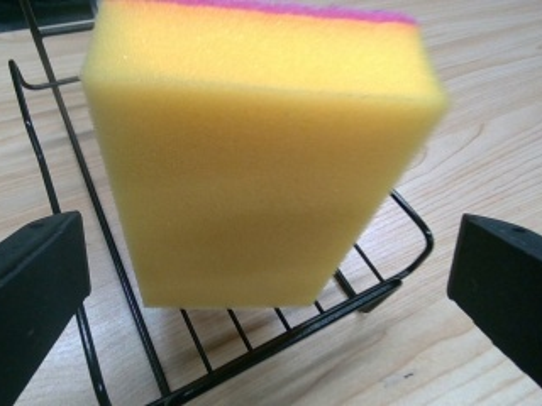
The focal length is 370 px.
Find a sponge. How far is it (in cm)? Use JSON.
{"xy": [253, 159], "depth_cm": 8.0}
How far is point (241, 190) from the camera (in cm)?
8.8
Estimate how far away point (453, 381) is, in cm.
17.8
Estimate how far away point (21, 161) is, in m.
0.228
